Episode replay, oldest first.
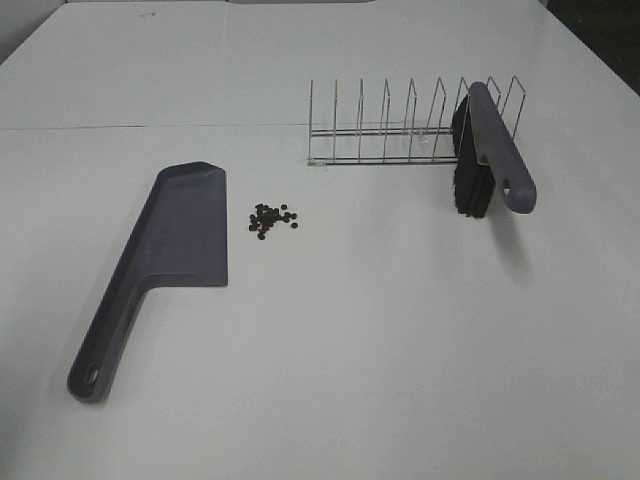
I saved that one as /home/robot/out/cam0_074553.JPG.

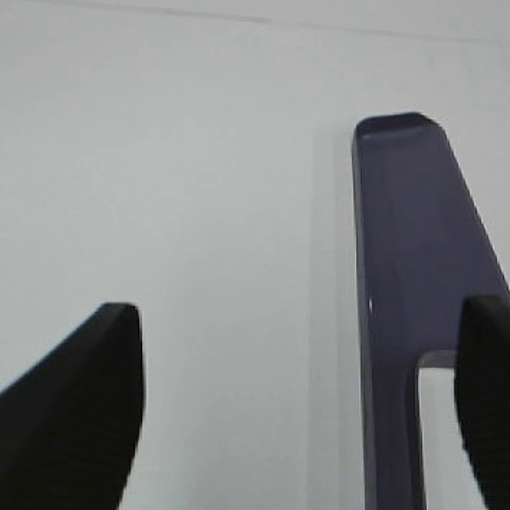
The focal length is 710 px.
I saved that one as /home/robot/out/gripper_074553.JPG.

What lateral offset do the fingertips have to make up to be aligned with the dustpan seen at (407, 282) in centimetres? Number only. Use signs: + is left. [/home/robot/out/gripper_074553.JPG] -7.9
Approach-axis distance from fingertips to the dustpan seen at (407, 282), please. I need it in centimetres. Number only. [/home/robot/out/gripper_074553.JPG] 31.5
